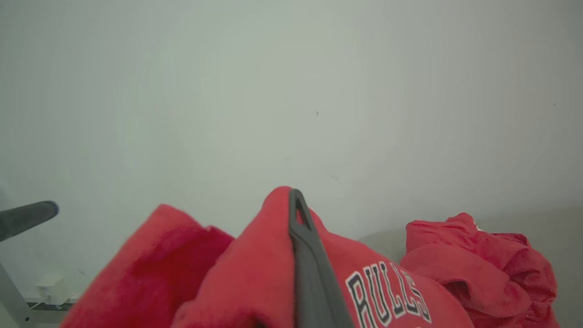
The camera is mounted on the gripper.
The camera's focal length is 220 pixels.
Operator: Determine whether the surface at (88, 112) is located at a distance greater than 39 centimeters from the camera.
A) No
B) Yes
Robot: B
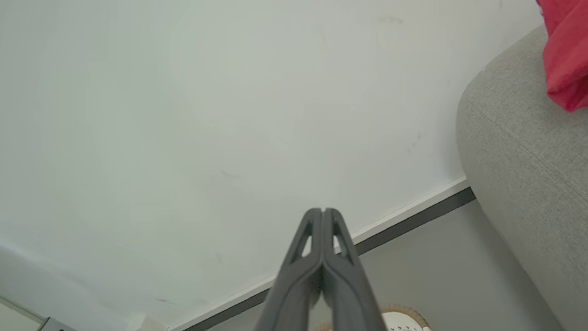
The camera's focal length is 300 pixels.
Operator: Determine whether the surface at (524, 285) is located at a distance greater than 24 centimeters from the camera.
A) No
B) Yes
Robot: B
